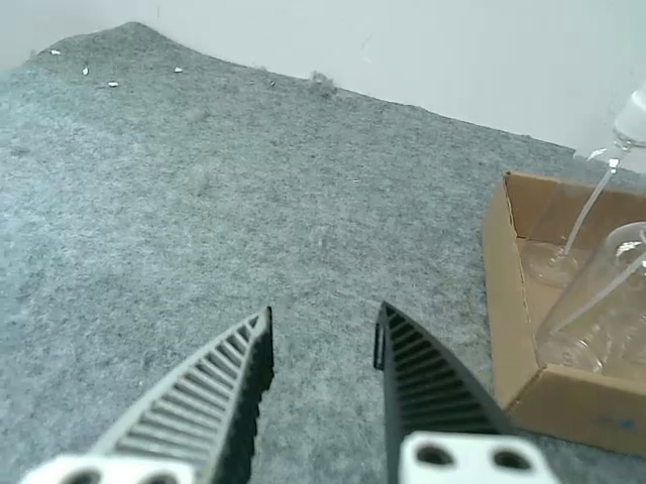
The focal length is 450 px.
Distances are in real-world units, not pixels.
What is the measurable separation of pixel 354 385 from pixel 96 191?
25.8 centimetres

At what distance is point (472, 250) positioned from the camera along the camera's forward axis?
358 mm

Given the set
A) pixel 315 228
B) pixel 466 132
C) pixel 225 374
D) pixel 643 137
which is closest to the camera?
pixel 225 374

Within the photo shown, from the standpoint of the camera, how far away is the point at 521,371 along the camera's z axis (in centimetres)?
23.6

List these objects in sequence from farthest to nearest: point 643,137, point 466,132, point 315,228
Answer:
point 466,132
point 315,228
point 643,137

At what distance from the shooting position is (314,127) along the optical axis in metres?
0.46

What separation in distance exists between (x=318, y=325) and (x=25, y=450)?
16.5 centimetres

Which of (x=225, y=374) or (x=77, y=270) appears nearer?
(x=225, y=374)

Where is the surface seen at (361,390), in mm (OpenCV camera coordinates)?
(22, 82, 259)

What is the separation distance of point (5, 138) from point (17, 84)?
0.314 feet

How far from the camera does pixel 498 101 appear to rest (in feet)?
1.70

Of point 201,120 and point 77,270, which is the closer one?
point 77,270

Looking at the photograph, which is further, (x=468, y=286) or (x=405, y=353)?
(x=468, y=286)

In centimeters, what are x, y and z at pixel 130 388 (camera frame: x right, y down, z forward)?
(-10.6, 7.9, 25.2)

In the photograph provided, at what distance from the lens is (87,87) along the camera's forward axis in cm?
47.0

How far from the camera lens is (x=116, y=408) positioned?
24.3 cm

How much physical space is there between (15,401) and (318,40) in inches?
18.79

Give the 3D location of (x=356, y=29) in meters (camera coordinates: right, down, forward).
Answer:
(0.039, -0.247, 0.523)

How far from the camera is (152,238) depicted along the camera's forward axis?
1.099 ft

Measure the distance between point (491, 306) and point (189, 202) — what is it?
0.792ft

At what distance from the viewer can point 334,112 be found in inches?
19.21

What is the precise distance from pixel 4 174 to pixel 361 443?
34.9cm

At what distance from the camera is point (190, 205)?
0.36 metres
